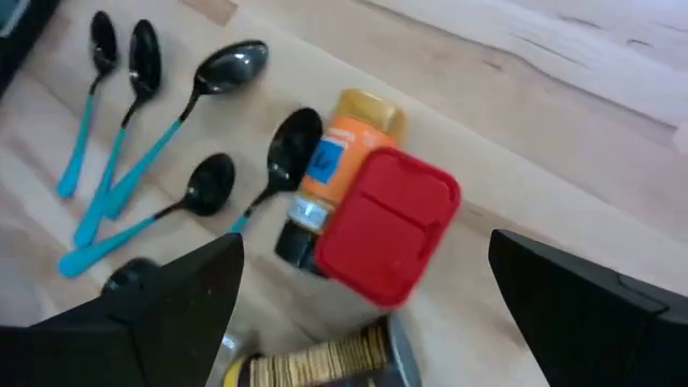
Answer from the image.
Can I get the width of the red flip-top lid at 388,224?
4.6 cm
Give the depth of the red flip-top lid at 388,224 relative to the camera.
15.4 cm
